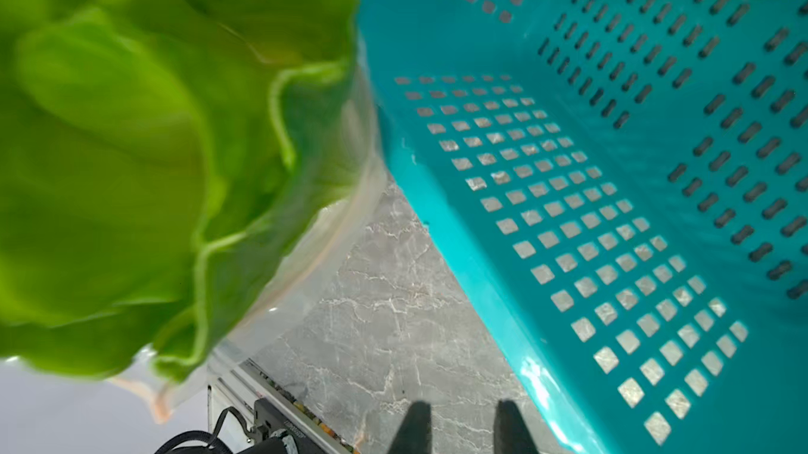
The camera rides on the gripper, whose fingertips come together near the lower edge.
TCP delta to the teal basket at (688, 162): 10.5 cm to the right, 2.0 cm up and 11.1 cm forward
